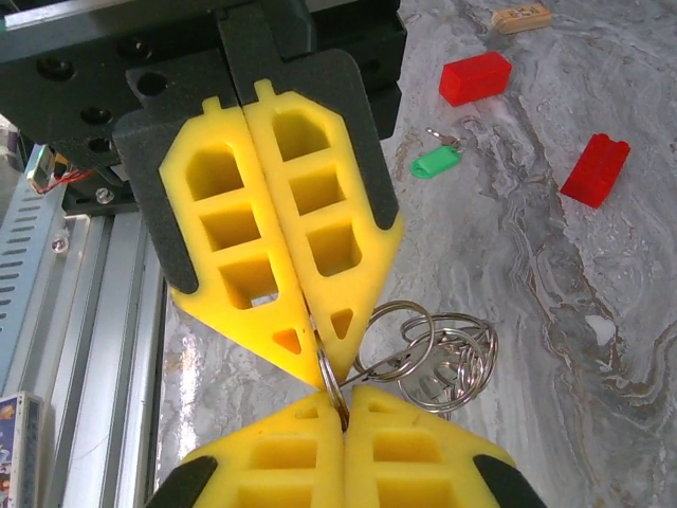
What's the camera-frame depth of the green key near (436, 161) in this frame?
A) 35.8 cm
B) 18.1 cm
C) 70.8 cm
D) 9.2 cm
A

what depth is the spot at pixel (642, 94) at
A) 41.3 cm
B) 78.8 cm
A

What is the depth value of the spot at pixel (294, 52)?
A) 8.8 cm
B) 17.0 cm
A

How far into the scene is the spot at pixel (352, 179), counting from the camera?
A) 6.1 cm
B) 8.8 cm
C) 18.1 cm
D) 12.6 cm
B

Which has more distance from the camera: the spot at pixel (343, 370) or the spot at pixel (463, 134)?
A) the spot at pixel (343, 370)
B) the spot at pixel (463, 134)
B

